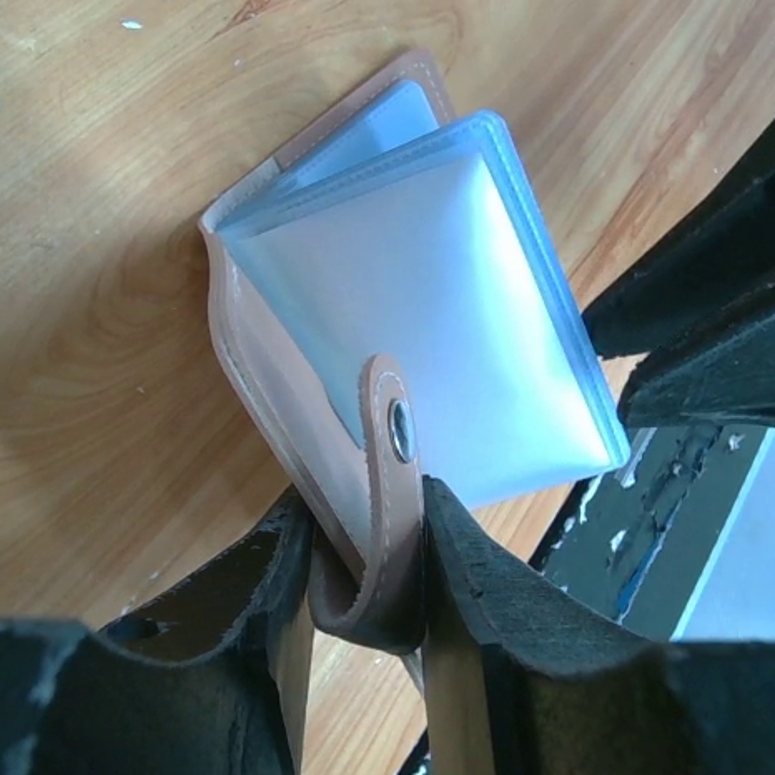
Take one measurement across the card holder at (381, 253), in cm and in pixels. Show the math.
Actual size ≈ 6.8 cm
Edge pixels: (227, 372), (550, 245)
Size in the image = √((550 − 227)² + (372 − 245)²) = 347 px
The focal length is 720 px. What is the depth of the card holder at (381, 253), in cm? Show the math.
Depth = focal length × actual size / size in the image = 720 × 6.8 / 347 = 14.1 cm
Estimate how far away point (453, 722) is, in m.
0.081
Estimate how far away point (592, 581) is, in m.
0.301
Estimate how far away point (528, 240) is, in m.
0.141
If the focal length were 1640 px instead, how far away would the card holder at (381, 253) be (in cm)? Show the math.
Depth = focal length × actual size / size in the image = 1640 × 6.8 / 347 = 32.1 cm
